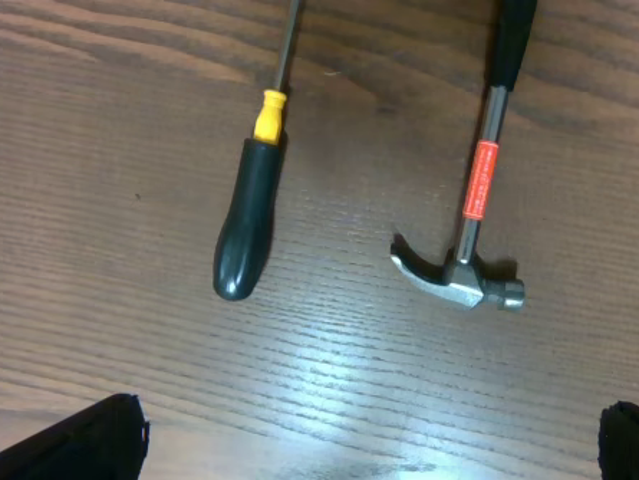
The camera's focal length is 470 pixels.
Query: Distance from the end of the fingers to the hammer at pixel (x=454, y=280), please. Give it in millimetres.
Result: 132
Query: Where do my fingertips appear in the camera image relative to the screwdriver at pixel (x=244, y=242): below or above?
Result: below
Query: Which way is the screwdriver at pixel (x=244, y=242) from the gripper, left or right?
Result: left
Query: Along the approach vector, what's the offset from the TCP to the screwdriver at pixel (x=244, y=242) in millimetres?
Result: 127
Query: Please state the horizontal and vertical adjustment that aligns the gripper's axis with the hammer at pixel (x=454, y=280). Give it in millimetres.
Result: right: 38 / down: 34
